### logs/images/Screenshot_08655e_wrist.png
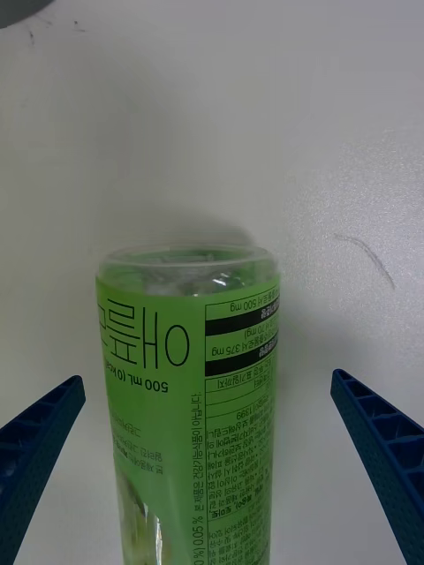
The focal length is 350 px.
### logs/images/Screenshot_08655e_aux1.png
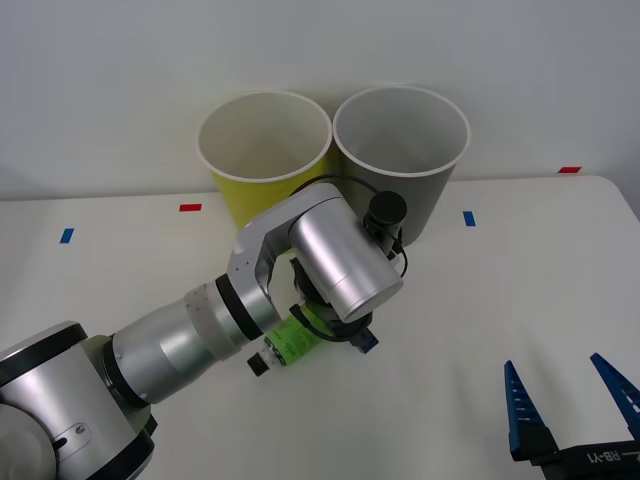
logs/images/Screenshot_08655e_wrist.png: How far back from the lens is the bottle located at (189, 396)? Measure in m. 0.101 m
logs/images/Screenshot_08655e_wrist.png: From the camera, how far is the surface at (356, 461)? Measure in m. 0.162 m
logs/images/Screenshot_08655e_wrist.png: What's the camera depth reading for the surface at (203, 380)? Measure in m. 0.100 m
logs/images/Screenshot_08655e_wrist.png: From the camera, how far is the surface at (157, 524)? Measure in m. 0.114 m
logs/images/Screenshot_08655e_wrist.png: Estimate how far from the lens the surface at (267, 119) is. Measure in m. 0.137 m
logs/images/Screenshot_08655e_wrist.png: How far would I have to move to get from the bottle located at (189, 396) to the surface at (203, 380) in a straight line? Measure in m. 0.007 m
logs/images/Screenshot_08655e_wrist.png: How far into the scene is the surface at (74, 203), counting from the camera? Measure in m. 0.160 m
